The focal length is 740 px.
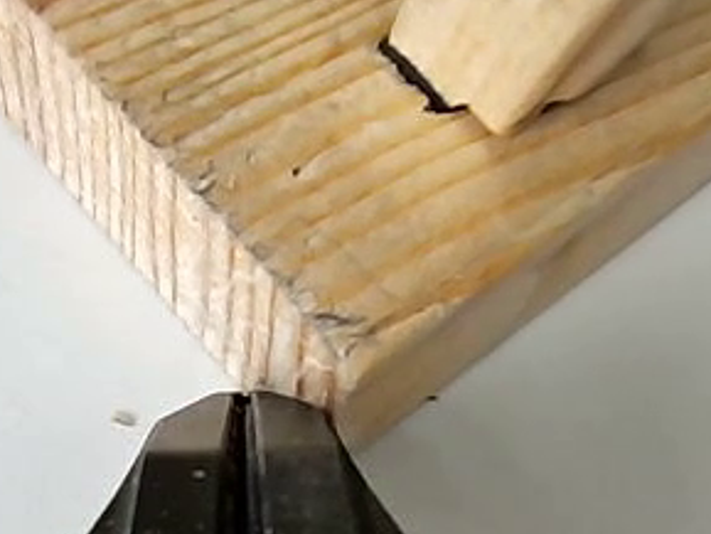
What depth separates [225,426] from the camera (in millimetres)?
79

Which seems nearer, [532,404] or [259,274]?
[259,274]

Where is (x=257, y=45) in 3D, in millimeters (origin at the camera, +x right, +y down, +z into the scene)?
(-14, -30, 106)

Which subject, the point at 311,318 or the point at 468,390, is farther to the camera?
the point at 468,390

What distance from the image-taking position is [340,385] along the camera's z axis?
0.086 meters

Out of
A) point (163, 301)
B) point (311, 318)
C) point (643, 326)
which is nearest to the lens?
point (311, 318)

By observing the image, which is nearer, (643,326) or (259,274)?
(259,274)

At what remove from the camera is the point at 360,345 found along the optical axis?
0.283 feet

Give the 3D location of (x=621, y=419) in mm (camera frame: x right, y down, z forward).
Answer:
(41, 25, 125)

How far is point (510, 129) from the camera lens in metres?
0.109

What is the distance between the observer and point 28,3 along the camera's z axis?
104 millimetres

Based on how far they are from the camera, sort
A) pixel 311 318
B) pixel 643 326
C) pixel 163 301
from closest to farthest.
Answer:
pixel 311 318 → pixel 163 301 → pixel 643 326

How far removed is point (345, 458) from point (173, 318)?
4.9 centimetres

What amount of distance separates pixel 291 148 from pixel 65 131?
0.119 ft

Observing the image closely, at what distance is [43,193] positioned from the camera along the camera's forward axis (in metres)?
0.120

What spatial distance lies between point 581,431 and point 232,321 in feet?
0.197

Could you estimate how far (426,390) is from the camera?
0.113 m

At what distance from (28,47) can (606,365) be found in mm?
103

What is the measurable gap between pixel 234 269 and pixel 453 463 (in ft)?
0.154

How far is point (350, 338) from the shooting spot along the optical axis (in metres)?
0.086

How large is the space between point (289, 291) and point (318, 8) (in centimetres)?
4.8

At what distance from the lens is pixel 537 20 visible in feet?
0.326

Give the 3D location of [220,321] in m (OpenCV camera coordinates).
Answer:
(-0.018, 0.007, 0.099)
